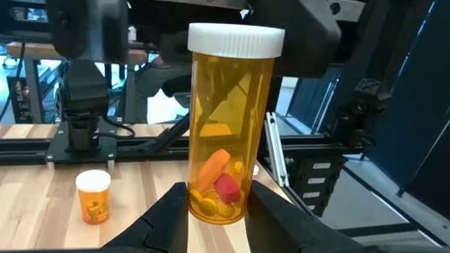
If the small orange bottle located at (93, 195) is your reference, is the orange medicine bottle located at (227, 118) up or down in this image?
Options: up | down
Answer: up
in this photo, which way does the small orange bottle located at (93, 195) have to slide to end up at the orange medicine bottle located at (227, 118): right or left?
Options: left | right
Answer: right
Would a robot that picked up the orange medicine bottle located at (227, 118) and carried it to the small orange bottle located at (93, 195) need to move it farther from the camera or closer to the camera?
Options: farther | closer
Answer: farther
